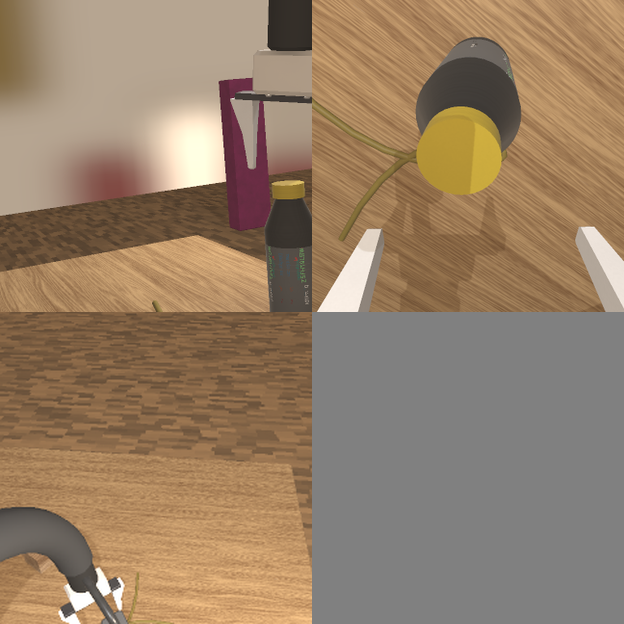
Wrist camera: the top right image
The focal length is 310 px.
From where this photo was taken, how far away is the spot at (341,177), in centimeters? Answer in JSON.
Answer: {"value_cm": 28.5}
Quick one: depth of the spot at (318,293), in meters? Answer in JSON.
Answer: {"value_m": 0.366}
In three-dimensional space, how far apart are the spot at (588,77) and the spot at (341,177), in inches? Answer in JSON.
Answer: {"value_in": 9.0}
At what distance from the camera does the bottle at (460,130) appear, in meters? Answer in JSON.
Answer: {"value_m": 0.102}
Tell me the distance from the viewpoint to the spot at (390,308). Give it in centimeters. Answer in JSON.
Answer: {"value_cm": 36.8}
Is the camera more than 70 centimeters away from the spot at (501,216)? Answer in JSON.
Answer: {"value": false}
